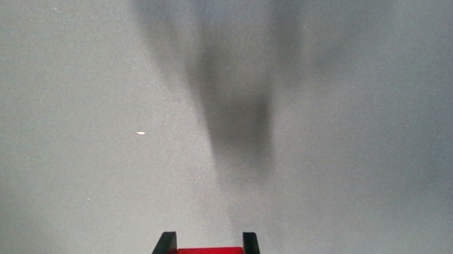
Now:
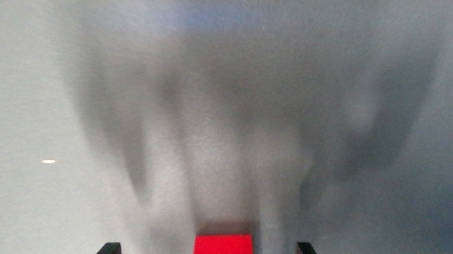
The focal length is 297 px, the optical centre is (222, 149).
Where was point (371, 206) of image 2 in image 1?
[382, 155]
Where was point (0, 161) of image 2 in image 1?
[105, 134]
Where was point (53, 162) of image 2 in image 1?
[143, 133]
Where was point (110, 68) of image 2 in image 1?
[192, 61]
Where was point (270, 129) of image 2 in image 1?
[306, 99]
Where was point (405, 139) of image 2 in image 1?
[407, 102]
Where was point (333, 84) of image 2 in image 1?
[352, 64]
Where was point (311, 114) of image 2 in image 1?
[336, 87]
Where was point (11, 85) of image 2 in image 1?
[119, 77]
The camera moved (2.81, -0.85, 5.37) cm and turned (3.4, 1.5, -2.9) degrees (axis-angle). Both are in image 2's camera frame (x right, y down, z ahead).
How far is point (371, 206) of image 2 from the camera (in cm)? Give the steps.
Same point in image 1: (382, 155)
Lens distortion: small
With the camera's turn undone = (382, 155) rotated by (-3.4, -1.5, 2.9) degrees = (372, 180)
Disparity in y = 180 - 206 = -26 px
Pixels from centre = 180 - 149 = 31 px
Depth = (focal length · move down - pixels from centre · move ahead) / disparity = (297 · (-0.85) - 31 · 5.37) / (-26) = (-252.45 - 166.47) / (-26) = -418.92 / (-26) = 16.1 cm
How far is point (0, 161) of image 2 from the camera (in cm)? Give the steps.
Same point in image 1: (105, 134)
Lens distortion: small
With the camera's turn undone = (105, 134) rotated by (-3.4, -1.5, 2.9) degrees = (97, 145)
Disparity in x = 97 - 0 = 97 px
Pixels from centre = 97 - 222 = -125 px
Depth = (focal length · move right - pixels from centre · move ahead) / disparity = (297 · 2.81 - (-125) · 5.37) / 97 = (834.57 - (-671.25)) / 97 = 1505.82 / 97 = 15.5 cm
